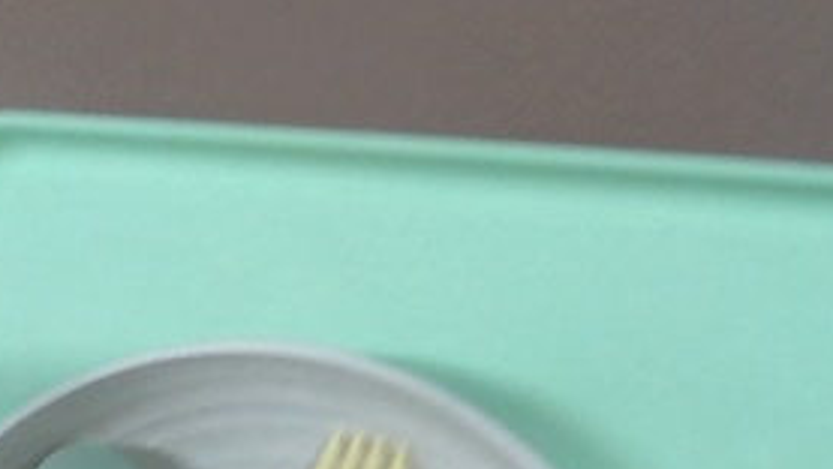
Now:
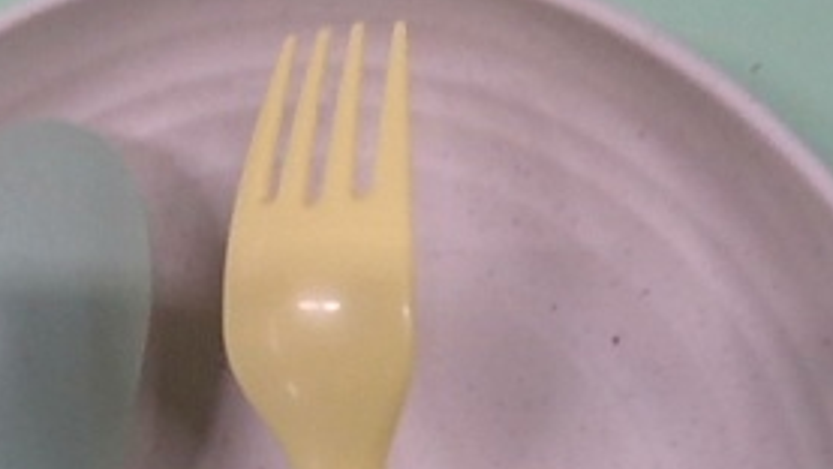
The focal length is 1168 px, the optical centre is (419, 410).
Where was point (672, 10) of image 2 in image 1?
[476, 355]
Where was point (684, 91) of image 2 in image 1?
[455, 428]
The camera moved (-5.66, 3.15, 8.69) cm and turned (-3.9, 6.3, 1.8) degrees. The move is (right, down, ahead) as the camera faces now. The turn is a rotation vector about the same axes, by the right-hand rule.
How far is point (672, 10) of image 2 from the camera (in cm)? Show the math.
In image 1: (476, 355)
Lens distortion: small
Without the rotation = (476, 355) rotated by (3.9, -6.3, -1.8) degrees = (344, 275)
Disparity in x = 344 - 672 = -328 px
Pixels from centre = 344 - 419 = -75 px
Depth = (focal length * move right - pixels from centre * move ahead) / disparity = (1168 * (-5.66) - (-75) * 8.69) / (-328) = (-6610.88 - (-651.75)) / (-328) = -5959.13 / (-328) = 18.2 cm
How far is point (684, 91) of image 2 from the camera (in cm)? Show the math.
In image 1: (455, 428)
Lens distortion: small
Without the rotation = (455, 428) rotated by (3.9, -6.3, -1.8) degrees = (326, 349)
Disparity in x = 326 - 684 = -358 px
Pixels from centre = 326 - 419 = -93 px
Depth = (focal length * move right - pixels from centre * move ahead) / disparity = (1168 * (-5.66) - (-93) * 8.69) / (-358) = (-6610.88 - (-808.17)) / (-358) = -5802.71 / (-358) = 16.2 cm
